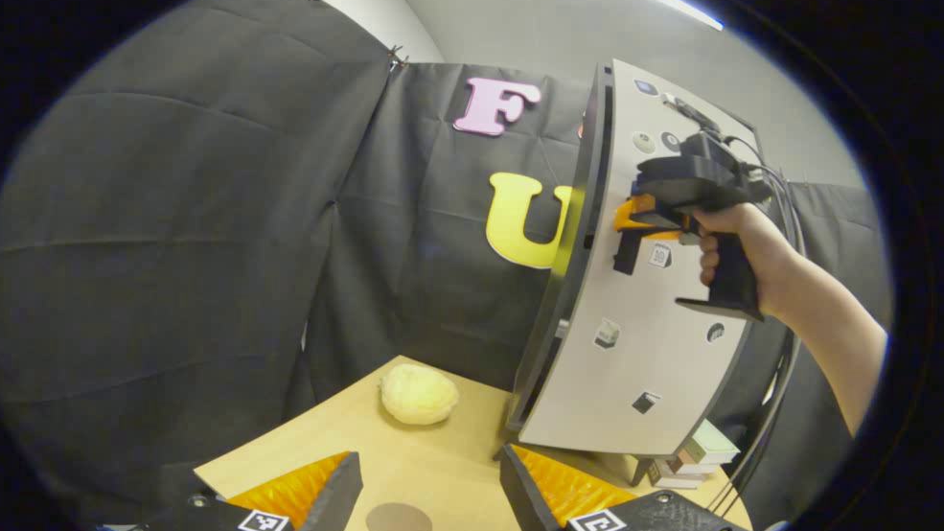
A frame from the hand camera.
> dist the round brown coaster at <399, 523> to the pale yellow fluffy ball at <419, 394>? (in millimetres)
337 millimetres
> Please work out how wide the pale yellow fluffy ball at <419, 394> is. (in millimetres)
189 millimetres
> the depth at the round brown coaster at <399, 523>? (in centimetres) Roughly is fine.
38 centimetres
